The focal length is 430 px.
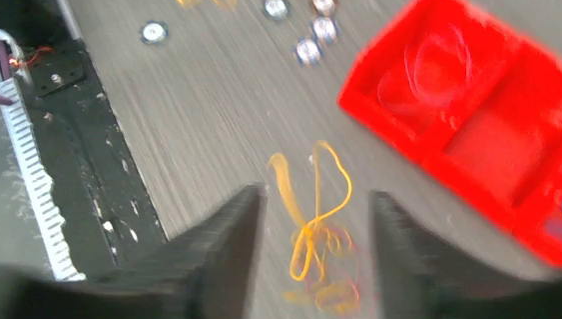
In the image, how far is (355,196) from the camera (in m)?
0.496

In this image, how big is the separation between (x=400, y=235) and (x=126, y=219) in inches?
19.21

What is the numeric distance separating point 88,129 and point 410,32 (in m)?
0.430

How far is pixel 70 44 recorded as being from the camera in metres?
0.628

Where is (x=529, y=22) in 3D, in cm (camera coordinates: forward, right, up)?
(53.3, 32.7, 18.0)

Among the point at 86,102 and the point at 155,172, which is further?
the point at 86,102

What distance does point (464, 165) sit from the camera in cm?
48.3

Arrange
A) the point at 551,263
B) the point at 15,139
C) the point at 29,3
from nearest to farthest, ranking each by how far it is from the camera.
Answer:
the point at 551,263 → the point at 29,3 → the point at 15,139

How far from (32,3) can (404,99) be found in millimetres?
472

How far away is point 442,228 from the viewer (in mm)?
468

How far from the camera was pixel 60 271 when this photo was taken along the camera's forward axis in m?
0.523

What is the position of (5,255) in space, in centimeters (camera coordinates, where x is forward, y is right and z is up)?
(54.1, -32.3, -11.3)

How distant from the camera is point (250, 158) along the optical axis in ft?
1.753

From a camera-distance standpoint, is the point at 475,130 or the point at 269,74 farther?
the point at 269,74

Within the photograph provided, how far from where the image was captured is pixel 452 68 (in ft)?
1.727

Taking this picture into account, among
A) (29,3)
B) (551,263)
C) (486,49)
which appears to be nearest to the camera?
(551,263)

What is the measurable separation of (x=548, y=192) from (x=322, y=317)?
10.22 inches

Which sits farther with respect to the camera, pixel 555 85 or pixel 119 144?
pixel 119 144

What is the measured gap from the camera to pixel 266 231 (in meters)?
0.106

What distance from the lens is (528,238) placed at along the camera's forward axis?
41.6 centimetres

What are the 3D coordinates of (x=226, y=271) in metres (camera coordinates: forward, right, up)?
(0.080, -0.010, -0.020)

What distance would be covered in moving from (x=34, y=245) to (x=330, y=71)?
0.415 meters

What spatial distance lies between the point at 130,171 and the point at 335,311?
0.300 meters
